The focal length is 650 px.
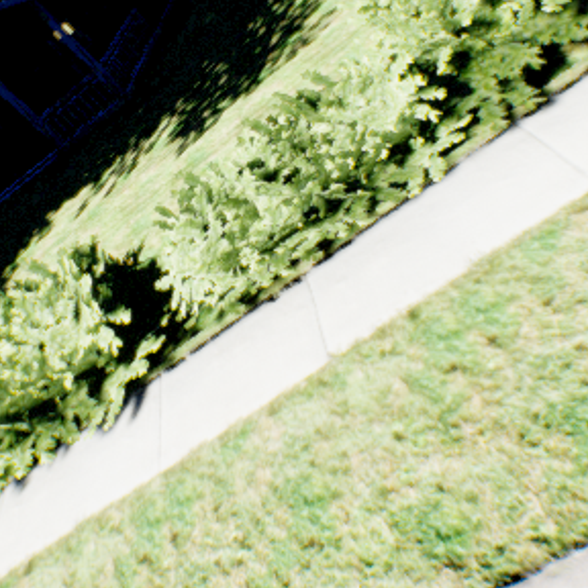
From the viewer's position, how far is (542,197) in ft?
16.0

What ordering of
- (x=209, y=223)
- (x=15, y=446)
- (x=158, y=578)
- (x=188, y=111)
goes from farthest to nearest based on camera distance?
(x=188, y=111) → (x=15, y=446) → (x=209, y=223) → (x=158, y=578)

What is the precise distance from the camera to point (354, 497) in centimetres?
437

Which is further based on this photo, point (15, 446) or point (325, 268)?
point (15, 446)

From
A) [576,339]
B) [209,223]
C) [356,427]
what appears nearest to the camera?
[576,339]

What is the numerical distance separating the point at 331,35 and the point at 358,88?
4.66 metres

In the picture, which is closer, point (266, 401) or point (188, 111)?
point (266, 401)

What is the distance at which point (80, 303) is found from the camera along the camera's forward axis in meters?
6.61

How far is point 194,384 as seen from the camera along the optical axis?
616cm

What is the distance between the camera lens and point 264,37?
12.1 meters

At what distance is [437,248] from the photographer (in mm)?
5243

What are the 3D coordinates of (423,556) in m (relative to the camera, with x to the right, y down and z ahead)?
(0.64, 1.31, 3.89)

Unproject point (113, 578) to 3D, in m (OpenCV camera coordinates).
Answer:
(-1.39, 2.06, 5.27)

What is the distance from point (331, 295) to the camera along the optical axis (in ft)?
18.7

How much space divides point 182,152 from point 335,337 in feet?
21.3

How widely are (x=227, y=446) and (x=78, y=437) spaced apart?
6.04 feet

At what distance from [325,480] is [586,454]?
160 centimetres

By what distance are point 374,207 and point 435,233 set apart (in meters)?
1.04

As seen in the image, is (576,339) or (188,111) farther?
(188,111)

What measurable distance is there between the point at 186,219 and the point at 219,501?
8.14ft

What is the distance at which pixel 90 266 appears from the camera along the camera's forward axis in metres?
7.25

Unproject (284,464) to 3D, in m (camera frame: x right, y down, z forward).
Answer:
(-0.10, 1.12, 4.88)

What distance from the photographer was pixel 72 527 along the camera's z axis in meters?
6.00
